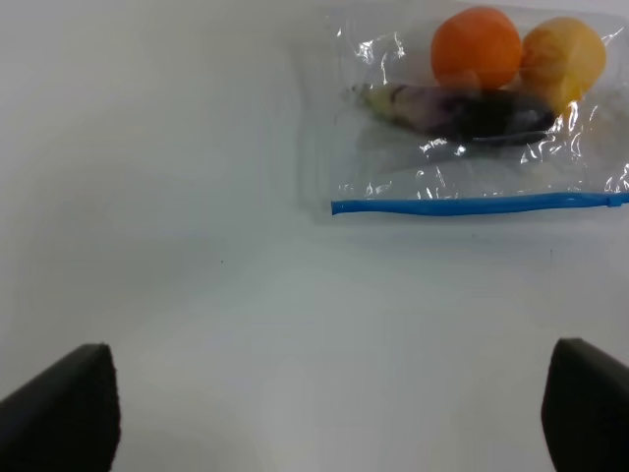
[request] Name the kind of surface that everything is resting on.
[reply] A plain, whitish flat surface
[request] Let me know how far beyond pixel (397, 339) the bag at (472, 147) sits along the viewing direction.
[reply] Approximately 8.6 centimeters.
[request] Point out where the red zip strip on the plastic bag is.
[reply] The strip on the bag is blue, not red, and it runs along the bag's lower edge.
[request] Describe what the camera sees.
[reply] A clear plastic zip bag lies near the top right of a plain pale surface, holding an orange round item, a yellow one and a dark purple one that looks like an eggplant. The bag has a blue strip along its edge. Two dark gripper fingers show at the lower left and right edges of the view.
